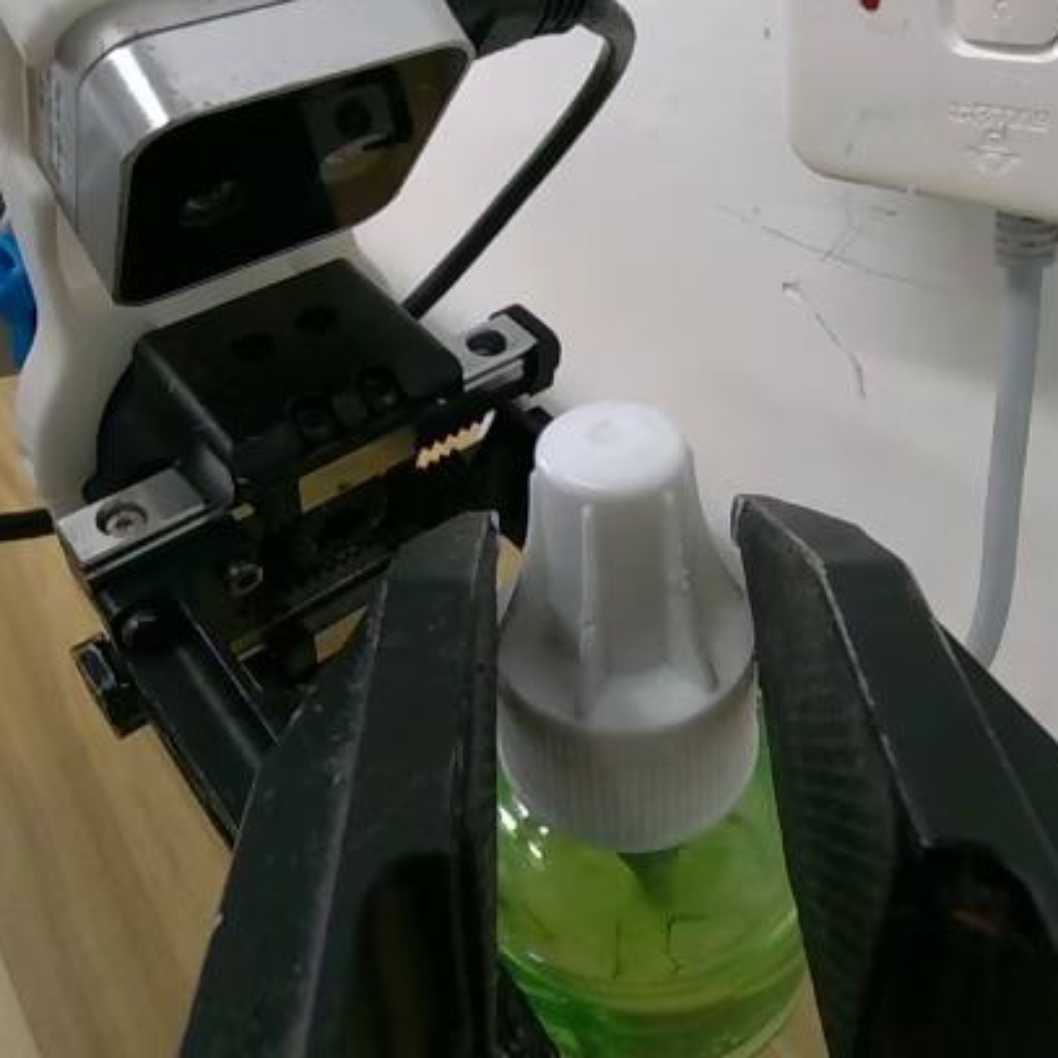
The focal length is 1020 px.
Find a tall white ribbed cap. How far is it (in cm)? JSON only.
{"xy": [627, 692], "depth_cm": 9.1}
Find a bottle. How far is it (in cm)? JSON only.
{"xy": [645, 900], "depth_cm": 10.2}
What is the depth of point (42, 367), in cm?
13.8
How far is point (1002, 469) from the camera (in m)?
0.221
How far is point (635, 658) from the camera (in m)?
0.091
